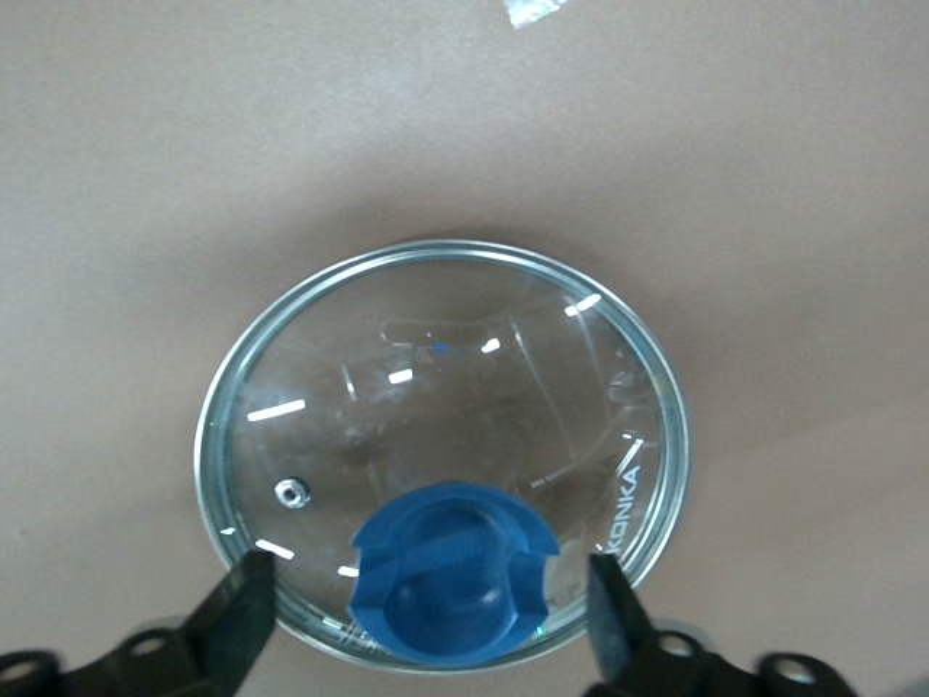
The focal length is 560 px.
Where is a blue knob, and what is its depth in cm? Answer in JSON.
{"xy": [453, 552], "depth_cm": 15.1}
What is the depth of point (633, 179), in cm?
17.4
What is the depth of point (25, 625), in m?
0.210
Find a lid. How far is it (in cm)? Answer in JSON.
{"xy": [421, 363], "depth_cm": 18.8}
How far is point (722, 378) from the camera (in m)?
0.198
